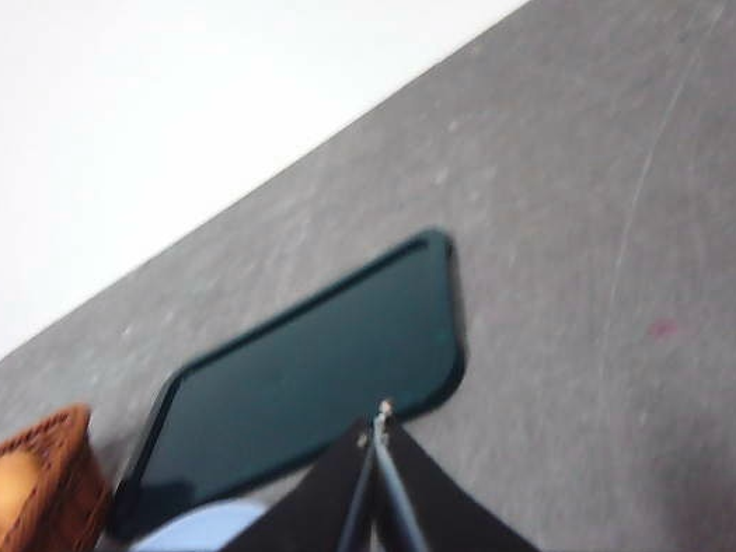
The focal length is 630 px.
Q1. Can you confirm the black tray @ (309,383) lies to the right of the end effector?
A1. no

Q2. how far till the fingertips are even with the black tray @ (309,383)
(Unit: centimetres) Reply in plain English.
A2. The approach depth from the fingertips to the black tray @ (309,383) is about 24.6 cm.

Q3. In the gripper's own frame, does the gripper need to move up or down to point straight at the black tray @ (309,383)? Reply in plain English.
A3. In the gripper frame, the vertical direction toward the black tray @ (309,383) is down.

